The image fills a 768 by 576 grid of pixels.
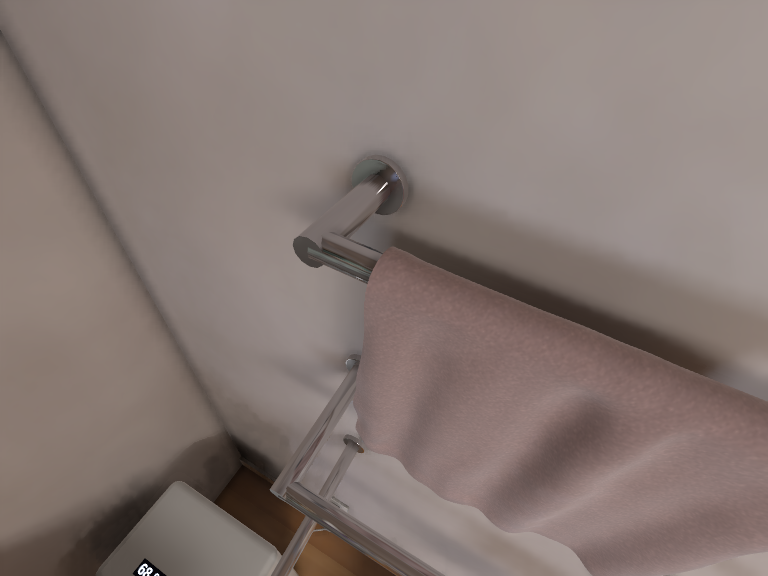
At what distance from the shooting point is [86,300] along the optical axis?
600mm

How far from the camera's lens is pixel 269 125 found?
0.30m

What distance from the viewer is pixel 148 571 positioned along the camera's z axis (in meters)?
0.75

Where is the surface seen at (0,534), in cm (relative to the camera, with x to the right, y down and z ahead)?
(-67.6, 43.4, 62.8)

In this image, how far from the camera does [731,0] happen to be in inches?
5.88

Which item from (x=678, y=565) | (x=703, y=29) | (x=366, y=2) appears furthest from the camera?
(x=678, y=565)

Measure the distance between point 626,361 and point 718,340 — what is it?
0.13m

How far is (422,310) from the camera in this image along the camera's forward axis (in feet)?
0.66

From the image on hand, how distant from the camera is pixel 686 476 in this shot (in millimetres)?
189

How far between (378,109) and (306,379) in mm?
477

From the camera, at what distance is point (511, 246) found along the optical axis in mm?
269

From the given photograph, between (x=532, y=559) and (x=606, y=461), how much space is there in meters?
0.62

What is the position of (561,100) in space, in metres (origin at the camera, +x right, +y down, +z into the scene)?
(0.099, -0.104, 0.198)

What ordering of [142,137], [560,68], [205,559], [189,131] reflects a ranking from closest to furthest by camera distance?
[560,68], [189,131], [142,137], [205,559]

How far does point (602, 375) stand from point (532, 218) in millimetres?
118

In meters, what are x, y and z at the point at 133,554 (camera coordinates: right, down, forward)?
(-0.540, 0.575, 0.769)

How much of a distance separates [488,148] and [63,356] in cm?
74.4

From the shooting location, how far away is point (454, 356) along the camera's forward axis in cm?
21.4

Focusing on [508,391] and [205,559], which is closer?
[508,391]

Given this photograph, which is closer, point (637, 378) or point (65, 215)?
point (637, 378)

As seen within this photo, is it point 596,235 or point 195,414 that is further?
point 195,414

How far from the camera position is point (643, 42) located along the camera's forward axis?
0.555 ft

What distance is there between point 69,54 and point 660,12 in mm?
507
